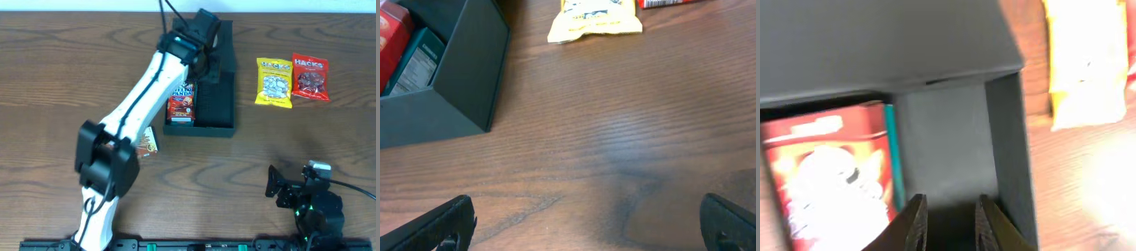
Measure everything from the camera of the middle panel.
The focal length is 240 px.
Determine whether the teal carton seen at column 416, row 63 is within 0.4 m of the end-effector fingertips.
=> yes
